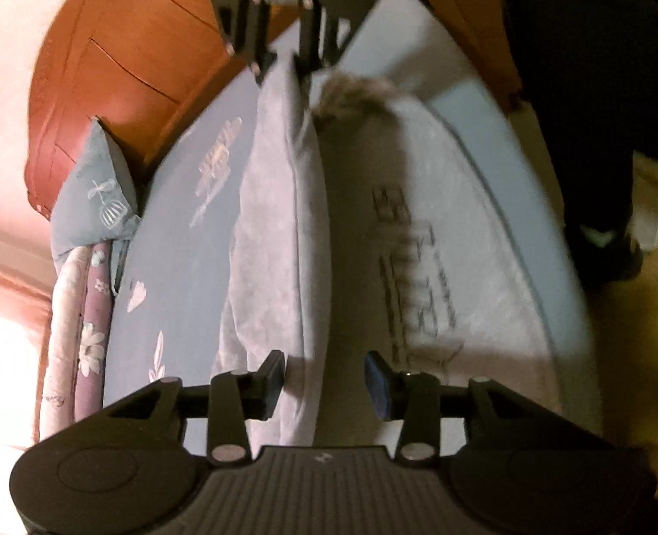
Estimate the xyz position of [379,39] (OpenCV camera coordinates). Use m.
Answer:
(0.061, -0.271, 0.310)

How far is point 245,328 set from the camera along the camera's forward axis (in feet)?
0.598

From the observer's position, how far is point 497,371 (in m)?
0.135

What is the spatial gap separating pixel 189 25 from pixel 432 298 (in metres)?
0.773

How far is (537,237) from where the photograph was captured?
0.142m

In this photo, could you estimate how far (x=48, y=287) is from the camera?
1.645 metres

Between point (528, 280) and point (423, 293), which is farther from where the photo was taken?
point (423, 293)

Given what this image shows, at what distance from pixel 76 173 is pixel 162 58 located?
47.4 centimetres

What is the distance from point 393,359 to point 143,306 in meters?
0.557

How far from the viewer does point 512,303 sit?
0.141 metres

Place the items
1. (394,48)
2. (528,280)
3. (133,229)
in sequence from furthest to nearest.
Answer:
(133,229) → (394,48) → (528,280)

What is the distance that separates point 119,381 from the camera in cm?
57.6

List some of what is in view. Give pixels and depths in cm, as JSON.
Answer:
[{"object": "raised ridge", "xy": [284, 232], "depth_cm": 16.9}, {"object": "blue pillow", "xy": [93, 193], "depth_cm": 75.5}, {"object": "light grey sweatshirt", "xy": [417, 232], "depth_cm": 19.1}, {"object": "wooden headboard", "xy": [124, 68], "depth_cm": 60.1}]

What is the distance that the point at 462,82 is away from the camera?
0.208 meters

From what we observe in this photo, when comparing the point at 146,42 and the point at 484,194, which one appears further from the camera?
the point at 146,42

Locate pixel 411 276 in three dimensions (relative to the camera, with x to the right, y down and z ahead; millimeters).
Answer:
(48, 5, 184)

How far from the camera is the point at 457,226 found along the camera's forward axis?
17.4 centimetres

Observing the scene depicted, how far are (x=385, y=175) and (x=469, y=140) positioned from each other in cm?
6.6
